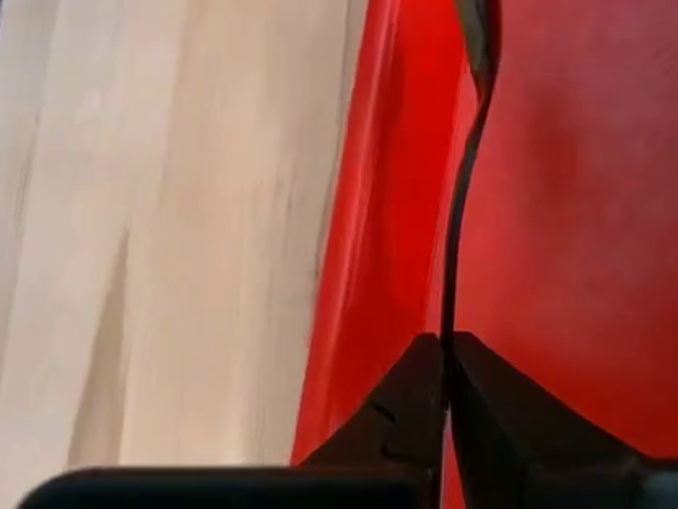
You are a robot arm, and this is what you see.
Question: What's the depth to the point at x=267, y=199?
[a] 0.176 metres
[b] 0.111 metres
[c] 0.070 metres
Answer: a

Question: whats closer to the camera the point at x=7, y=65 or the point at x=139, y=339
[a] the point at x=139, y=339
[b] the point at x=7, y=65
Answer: a

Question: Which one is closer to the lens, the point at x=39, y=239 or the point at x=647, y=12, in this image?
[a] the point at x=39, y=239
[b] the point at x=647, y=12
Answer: b

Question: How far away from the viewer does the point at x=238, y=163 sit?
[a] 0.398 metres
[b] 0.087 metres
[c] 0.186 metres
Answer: c

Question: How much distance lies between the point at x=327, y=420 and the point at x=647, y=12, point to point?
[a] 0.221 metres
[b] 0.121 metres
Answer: b

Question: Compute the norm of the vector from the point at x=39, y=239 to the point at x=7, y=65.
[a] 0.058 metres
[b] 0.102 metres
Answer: b

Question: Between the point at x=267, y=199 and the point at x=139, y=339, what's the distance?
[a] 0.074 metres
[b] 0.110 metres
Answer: a

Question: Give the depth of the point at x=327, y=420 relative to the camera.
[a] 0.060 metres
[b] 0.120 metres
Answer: b

